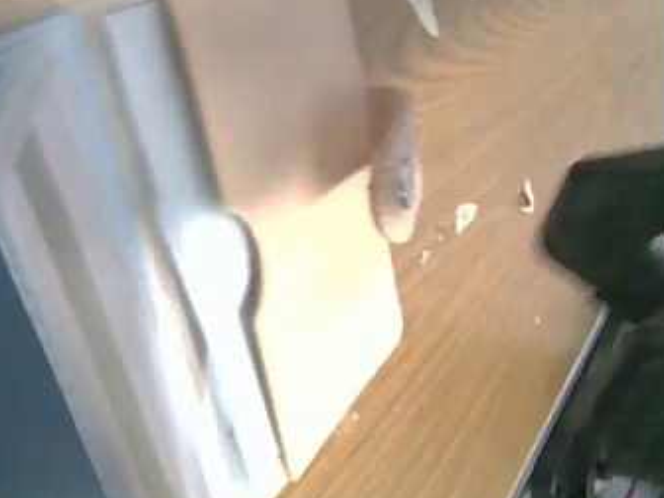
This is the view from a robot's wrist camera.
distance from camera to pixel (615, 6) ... 0.414 m
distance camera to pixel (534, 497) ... 0.364 m
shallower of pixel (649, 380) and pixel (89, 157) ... pixel (649, 380)
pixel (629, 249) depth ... 0.110 m
